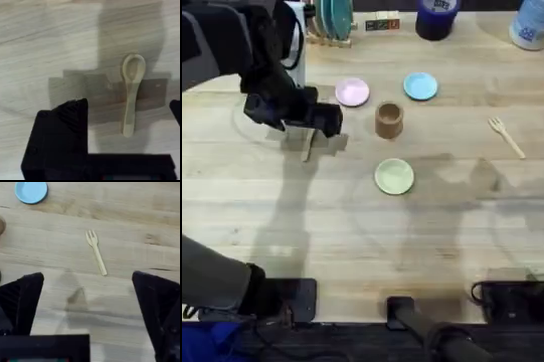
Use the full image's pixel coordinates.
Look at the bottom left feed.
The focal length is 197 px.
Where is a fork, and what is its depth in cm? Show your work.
Location: (95, 252)
Edge pixels: (88, 230), (107, 274)
Span in the image = sqrt((107 - 88)**2 + (274 - 230)**2) = 48 px
Real span ~ 11.5 cm
Depth = focal length * real span / span in the image = 197 * 11.5 / 48 = 47.2 cm
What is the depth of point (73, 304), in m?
0.441
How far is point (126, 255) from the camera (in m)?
0.468
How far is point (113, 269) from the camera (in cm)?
46.0
